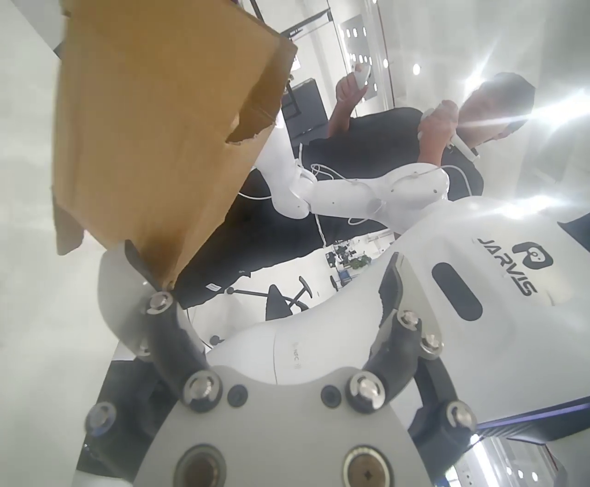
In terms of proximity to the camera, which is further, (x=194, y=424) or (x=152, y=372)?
(x=152, y=372)

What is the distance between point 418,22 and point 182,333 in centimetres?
666.4

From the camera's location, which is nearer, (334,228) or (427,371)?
(427,371)

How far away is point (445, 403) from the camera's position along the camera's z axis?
67mm

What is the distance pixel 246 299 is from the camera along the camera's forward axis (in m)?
2.112

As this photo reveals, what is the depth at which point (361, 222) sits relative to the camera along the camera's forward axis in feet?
2.439

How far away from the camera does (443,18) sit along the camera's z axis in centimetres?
356.7

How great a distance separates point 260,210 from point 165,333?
74.5cm

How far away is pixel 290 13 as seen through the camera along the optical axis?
185.16 inches

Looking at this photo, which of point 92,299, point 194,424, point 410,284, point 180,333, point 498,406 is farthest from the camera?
point 92,299

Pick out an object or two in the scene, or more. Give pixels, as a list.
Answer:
- carton (152, 115)

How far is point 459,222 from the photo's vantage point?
264mm

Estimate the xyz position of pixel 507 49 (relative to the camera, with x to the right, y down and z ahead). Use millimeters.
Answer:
(3412, -2998, 2914)

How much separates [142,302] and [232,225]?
76.4 centimetres

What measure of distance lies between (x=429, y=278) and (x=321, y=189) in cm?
30.9

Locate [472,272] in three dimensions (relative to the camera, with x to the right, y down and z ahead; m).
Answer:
(0.194, 0.031, 0.222)

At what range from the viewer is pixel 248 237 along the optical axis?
2.633ft

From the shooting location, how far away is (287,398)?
56mm
